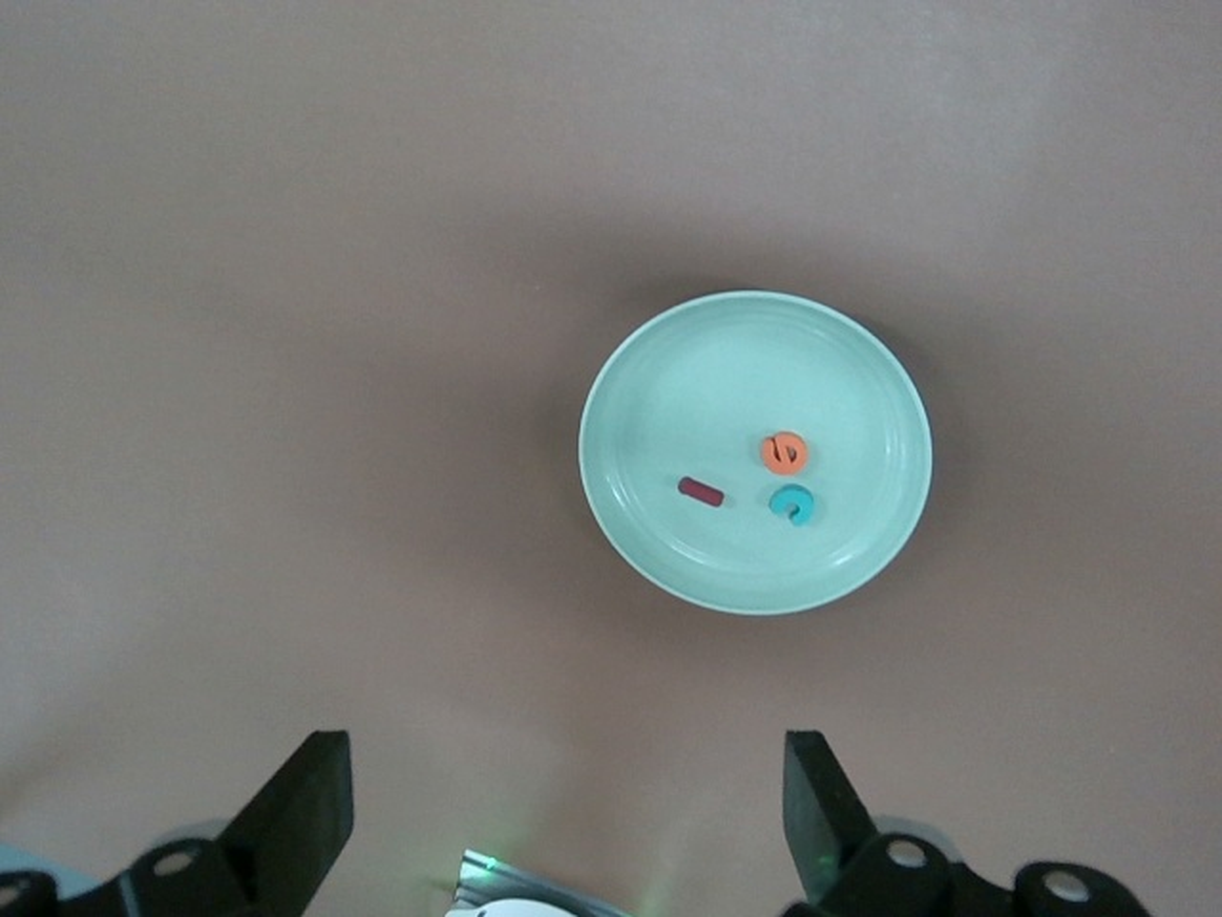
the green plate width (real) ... 195 mm
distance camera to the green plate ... 423 mm
